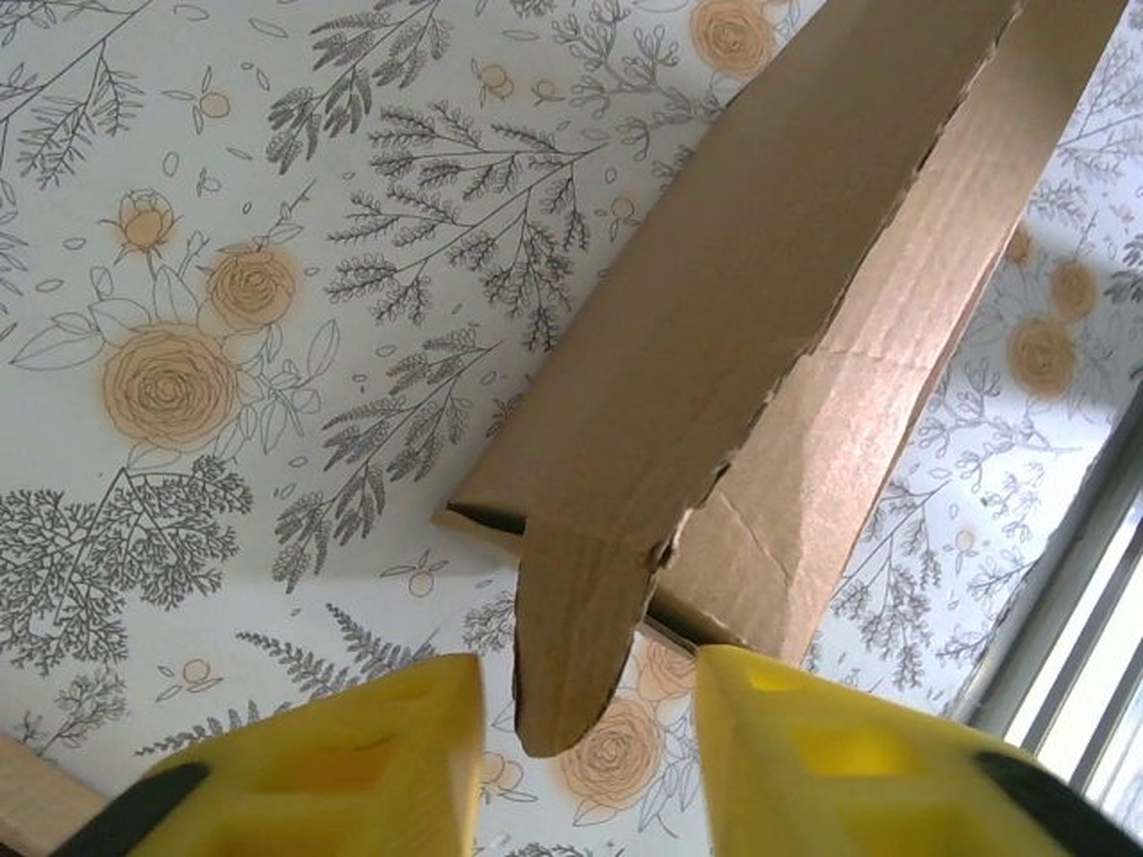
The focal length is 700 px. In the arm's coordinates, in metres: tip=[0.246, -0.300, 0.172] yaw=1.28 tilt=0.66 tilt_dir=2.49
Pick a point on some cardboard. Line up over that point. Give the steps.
Cardboard: at (45, 804)
Going straight down, the gripper lands at: (469, 598)
Gap right in the picture ≈ -0.116 m
Gap up in the picture ≈ -0.049 m
Picture right, in the arm's axes = (cos(yaw), sin(yaw)) = (cos(1.28), sin(1.28)) = (0.287, 0.958)
Picture up, in the arm's axes = (-sin(yaw), cos(yaw)) = (-0.958, 0.287)
Move = gap right * picture right + gap up * picture up = -0.116 * (0.287, 0.958) + (-0.049) * (-0.958, 0.287) = (0.014, -0.125) m
Goal = tip + move = (0.246, -0.300) + (0.014, -0.125) = (0.260, -0.425) m
Length of the move = sqrt(0.014^2 + (-0.125)^2) = 0.126 m
Lined up before the move (within 0.02 m)? 0.126 >= 0.02, so no
